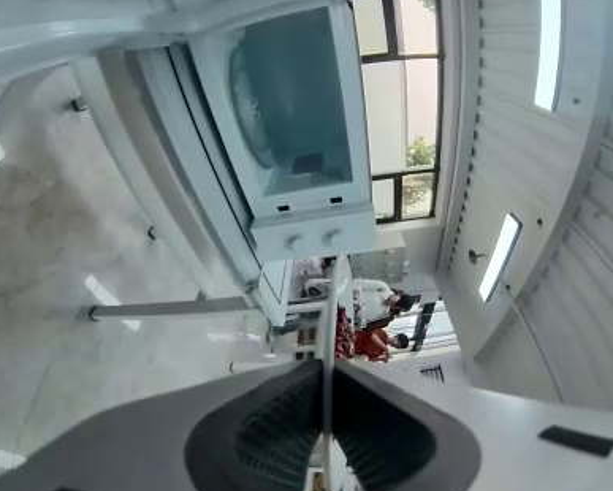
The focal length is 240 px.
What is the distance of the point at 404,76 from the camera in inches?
93.73

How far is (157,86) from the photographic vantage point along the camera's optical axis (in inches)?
9.35

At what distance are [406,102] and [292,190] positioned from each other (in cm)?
304.1

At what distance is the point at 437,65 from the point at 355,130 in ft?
10.346

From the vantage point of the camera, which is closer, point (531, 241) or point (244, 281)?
point (244, 281)

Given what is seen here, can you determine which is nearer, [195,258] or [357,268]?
[195,258]

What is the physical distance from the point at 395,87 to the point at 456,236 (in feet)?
8.007

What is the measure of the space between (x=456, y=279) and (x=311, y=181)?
4.084 metres

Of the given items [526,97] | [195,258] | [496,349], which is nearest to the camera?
[195,258]

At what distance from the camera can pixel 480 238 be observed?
2.683 m

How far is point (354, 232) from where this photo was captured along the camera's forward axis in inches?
15.98

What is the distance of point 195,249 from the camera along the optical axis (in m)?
0.560

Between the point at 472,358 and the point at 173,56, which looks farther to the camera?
the point at 472,358

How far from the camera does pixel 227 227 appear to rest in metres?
0.392

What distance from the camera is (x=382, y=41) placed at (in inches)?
85.34

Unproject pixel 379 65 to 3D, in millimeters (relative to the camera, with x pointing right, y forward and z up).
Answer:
(830, 2344, 2135)

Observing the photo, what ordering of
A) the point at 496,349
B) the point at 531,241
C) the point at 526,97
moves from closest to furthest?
1. the point at 526,97
2. the point at 531,241
3. the point at 496,349

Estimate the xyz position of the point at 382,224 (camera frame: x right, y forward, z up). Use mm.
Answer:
(1211, 3675, 344)

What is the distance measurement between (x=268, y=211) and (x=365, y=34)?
2.991 meters

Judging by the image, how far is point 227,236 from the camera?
1.289 feet

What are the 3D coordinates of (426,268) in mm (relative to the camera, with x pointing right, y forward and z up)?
(2165, 3979, -419)

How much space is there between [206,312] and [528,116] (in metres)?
2.701

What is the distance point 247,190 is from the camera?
1.334 ft
